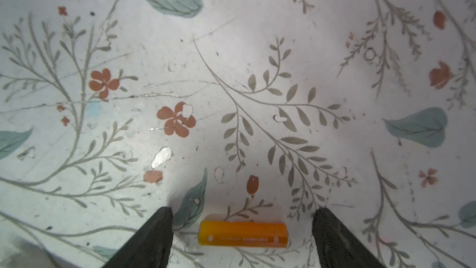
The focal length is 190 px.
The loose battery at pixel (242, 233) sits 0.8 cm from the gripper's fingertips.
